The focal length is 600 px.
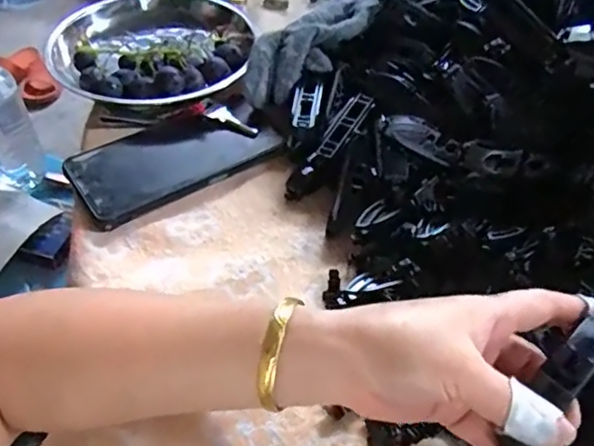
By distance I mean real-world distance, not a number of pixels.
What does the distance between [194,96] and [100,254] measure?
0.156 m

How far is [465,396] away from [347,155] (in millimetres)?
216

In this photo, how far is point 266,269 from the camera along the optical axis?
0.400 meters

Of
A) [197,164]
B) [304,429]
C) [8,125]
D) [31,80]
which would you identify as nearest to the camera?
[304,429]

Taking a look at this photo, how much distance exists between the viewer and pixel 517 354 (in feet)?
1.026

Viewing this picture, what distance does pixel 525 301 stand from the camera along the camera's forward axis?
0.297 meters

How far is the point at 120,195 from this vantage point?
42.6 centimetres

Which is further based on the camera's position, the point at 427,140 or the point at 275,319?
the point at 427,140

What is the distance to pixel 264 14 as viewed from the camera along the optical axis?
626 millimetres

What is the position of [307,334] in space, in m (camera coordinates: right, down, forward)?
(0.005, 0.051, 0.275)

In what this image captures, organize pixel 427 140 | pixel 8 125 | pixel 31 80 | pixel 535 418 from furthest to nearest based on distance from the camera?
1. pixel 31 80
2. pixel 8 125
3. pixel 427 140
4. pixel 535 418

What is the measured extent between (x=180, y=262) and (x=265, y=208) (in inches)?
3.05

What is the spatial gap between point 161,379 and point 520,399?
0.536ft

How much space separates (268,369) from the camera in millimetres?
280

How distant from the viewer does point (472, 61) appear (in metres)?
0.423

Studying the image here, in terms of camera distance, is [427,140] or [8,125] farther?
[8,125]

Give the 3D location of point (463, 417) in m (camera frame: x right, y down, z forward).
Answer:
(0.081, 0.095, 0.297)

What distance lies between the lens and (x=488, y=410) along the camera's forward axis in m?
0.264

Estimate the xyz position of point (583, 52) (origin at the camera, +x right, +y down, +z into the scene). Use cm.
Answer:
(17.8, -10.6, 38.9)

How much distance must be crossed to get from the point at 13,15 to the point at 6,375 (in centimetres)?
242.4

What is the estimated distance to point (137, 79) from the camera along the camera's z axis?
1.653 ft

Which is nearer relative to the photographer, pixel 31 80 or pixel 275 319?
pixel 275 319

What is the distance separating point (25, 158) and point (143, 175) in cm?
44.3
